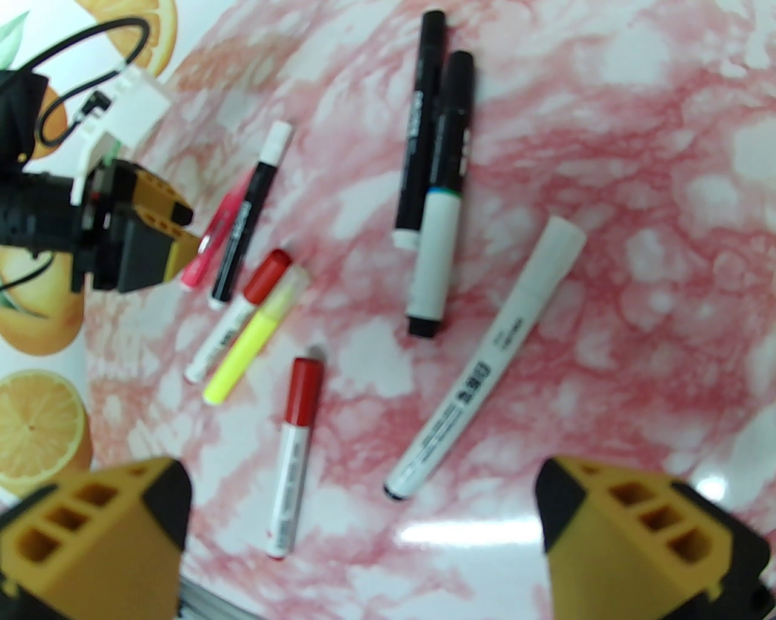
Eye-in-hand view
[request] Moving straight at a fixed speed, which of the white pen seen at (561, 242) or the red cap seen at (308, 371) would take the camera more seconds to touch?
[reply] the red cap
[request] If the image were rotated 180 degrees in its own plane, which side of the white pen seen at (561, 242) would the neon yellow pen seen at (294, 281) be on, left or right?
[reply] right
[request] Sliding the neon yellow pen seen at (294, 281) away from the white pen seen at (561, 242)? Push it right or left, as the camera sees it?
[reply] left
